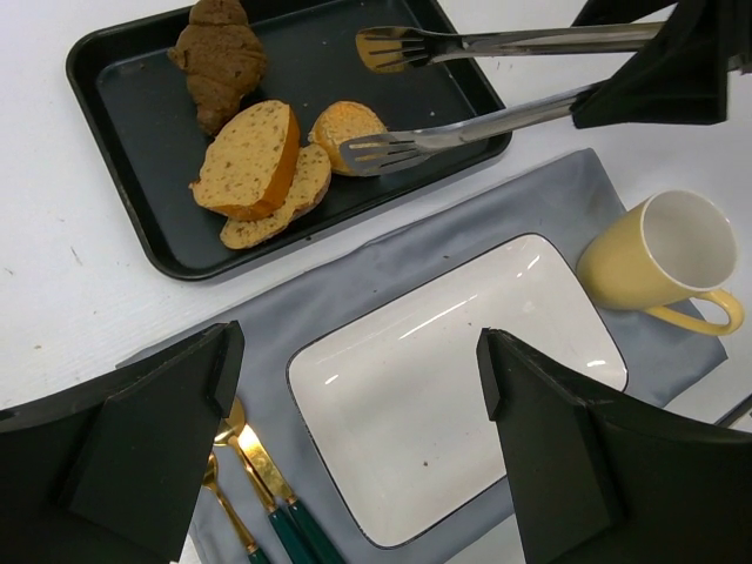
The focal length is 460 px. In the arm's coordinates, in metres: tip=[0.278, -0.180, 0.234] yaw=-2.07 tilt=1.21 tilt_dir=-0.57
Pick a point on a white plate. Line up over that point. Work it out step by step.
White plate: at (388, 393)
Going straight down, the gripper lands at: (319, 394)
Error right in the picture: about 0.053 m
Error up in the picture: about 0.003 m
Picture right, in the arm's axes = (cos(yaw), sin(yaw)) = (cos(-2.07), sin(-2.07)) = (-0.479, -0.878)
Picture up, in the arm's axes = (-sin(yaw), cos(yaw)) = (0.878, -0.479)
Move = error right * picture right + error up * picture up = 0.053 * (-0.479, -0.878) + 0.003 * (0.878, -0.479) = (-0.023, -0.048) m
Target = tip + move = (0.278, -0.180) + (-0.023, -0.048) = (0.255, -0.228) m
Distance to move = sqrt((-0.023)^2 + (-0.048)^2) = 0.053 m
Already lined up (within 0.02 m)? 0.053 >= 0.02, so no
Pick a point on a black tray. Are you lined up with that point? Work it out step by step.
Black tray: at (132, 94)
Going straight down, the gripper lands at: (319, 394)
Error right in the picture: about -0.173 m
Error up in the picture: about 0.251 m
Picture right, in the arm's axes = (cos(yaw), sin(yaw)) = (cos(-2.07), sin(-2.07)) = (-0.479, -0.878)
Picture up, in the arm's axes = (-sin(yaw), cos(yaw)) = (0.878, -0.479)
Move = error right * picture right + error up * picture up = -0.173 * (-0.479, -0.878) + 0.251 * (0.878, -0.479) = (0.303, 0.032) m
Target = tip + move = (0.278, -0.180) + (0.303, 0.032) = (0.581, -0.148) m
Distance to move = sqrt(0.303^2 + 0.032^2) = 0.305 m
Lined up (within 0.02 m)? 0.305 >= 0.02, so no
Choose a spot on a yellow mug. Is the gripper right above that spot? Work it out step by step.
Yellow mug: at (670, 252)
Going straight down, the gripper lands at: (319, 394)
Error right in the picture: about 0.280 m
Error up in the picture: about 0.116 m
Picture right, in the arm's axes = (cos(yaw), sin(yaw)) = (cos(-2.07), sin(-2.07)) = (-0.479, -0.878)
Picture up, in the arm's axes = (-sin(yaw), cos(yaw)) = (0.878, -0.479)
Move = error right * picture right + error up * picture up = 0.280 * (-0.479, -0.878) + 0.116 * (0.878, -0.479) = (-0.032, -0.301) m
Target = tip + move = (0.278, -0.180) + (-0.032, -0.301) = (0.246, -0.481) m
Distance to move = sqrt((-0.032)^2 + (-0.301)^2) = 0.303 m
Lined up (within 0.02 m)? 0.303 >= 0.02, so no
